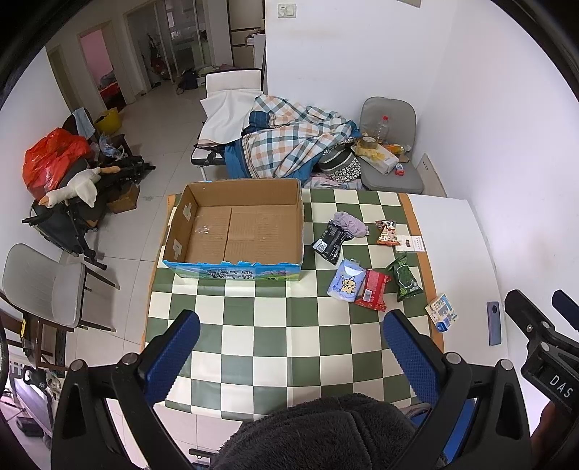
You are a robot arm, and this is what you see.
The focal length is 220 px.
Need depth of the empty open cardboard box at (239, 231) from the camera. 618 mm
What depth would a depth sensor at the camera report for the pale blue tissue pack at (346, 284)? 531 mm
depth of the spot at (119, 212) 1535 mm
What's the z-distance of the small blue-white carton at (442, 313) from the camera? 473 mm
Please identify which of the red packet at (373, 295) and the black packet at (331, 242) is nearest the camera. The red packet
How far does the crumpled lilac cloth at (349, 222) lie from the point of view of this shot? 601 mm
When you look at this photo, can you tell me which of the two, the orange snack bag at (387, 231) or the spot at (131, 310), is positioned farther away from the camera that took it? The spot at (131, 310)
